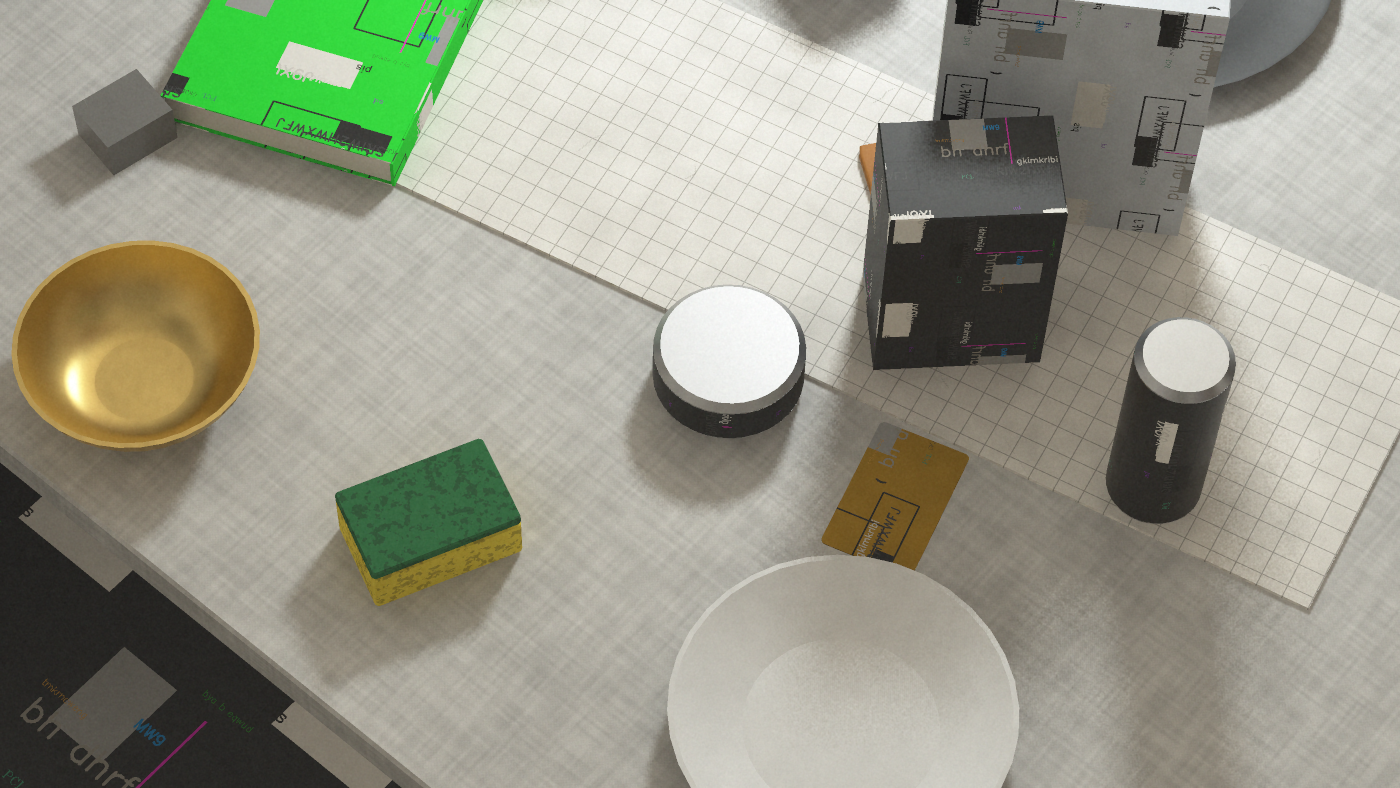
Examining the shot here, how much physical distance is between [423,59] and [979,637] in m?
0.49

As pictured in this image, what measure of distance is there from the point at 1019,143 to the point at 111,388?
0.52m

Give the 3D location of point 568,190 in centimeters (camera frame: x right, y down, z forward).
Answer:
(-7.6, -11.8, 200.7)

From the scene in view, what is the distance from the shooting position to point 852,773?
181.0cm

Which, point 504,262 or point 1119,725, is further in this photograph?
point 504,262

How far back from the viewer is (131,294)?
1.95m

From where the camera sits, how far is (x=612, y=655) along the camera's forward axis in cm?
184.9

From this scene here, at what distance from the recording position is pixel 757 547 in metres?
1.89

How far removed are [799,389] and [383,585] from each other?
0.850 ft

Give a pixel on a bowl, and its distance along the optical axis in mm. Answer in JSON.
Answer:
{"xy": [136, 345], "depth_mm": 1943}

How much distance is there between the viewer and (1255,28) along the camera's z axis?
2069mm

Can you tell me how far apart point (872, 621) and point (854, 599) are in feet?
0.05

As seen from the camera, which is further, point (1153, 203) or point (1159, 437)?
point (1153, 203)

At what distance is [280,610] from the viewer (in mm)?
1860

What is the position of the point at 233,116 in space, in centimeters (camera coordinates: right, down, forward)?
(-27.0, -16.1, 200.2)

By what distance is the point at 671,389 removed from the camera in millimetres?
1899

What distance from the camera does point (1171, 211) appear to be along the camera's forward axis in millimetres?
1977

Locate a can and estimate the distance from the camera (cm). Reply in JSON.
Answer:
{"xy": [729, 361], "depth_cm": 190.5}
